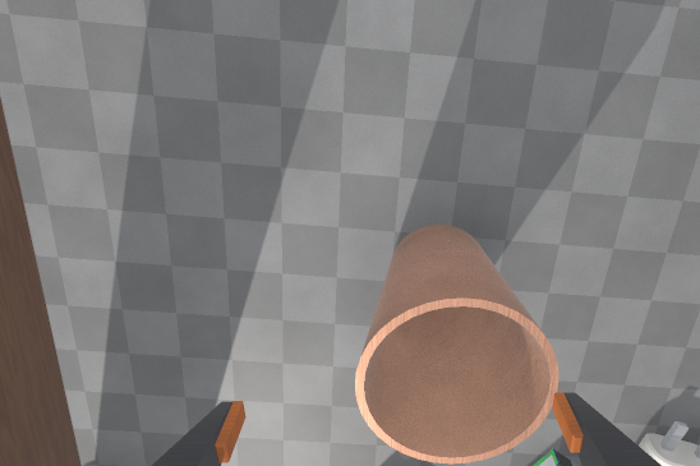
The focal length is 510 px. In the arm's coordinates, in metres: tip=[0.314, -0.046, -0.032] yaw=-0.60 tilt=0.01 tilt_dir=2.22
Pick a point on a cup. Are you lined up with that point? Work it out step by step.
Cup: at (452, 355)
Spot straight below the gripper: (399, 322)
Error right in the image ~ 0.023 m
Error up in the image ~ -0.050 m
Image right, in the arm's axes = (cos(yaw), sin(yaw)) = (cos(-0.60), sin(-0.60)) = (0.825, -0.565)
Image up, in the arm's axes = (-sin(yaw), cos(yaw)) = (0.565, 0.825)
Move = error right * image right + error up * image up = 0.023 * (0.825, -0.565) + (-0.050) * (0.565, 0.825) = (-0.009, -0.054) m
New position = tip + move = (0.314, -0.046) + (-0.009, -0.054) = (0.305, -0.100) m
Distance to move = sqrt((-0.009)**2 + (-0.054)**2) = 0.055 m
Lined up (within 0.02 m)? 0.055 >= 0.02, so no
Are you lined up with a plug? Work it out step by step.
Plug: at (685, 456)
Spot straight below the gripper: (399, 322)
Error right in the image ~ 0.158 m
Error up in the image ~ -0.138 m
Image right, in the arm's axes = (cos(yaw), sin(yaw)) = (cos(-0.60), sin(-0.60)) = (0.825, -0.565)
Image up, in the arm's axes = (-sin(yaw), cos(yaw)) = (0.565, 0.825)
Move = error right * image right + error up * image up = 0.158 * (0.825, -0.565) + (-0.138) * (0.565, 0.825) = (0.052, -0.203) m
New position = tip + move = (0.314, -0.046) + (0.052, -0.203) = (0.366, -0.249) m
Distance to move = sqrt(0.052**2 + (-0.203)**2) = 0.210 m
Lined up (within 0.02 m)? 0.210 >= 0.02, so no
